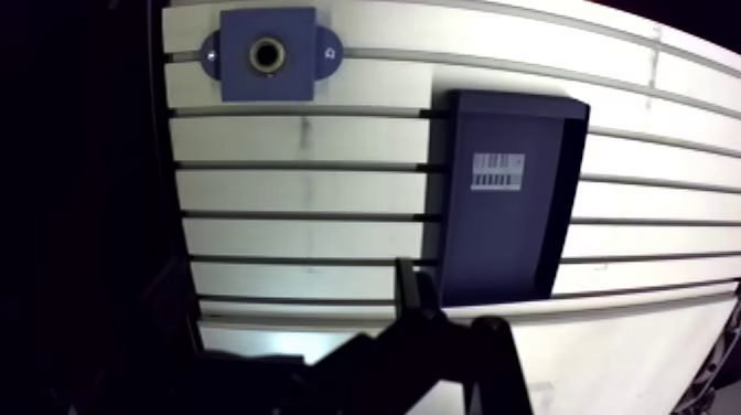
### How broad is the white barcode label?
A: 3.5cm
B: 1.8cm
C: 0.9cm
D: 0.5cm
A

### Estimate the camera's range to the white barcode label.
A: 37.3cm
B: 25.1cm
A

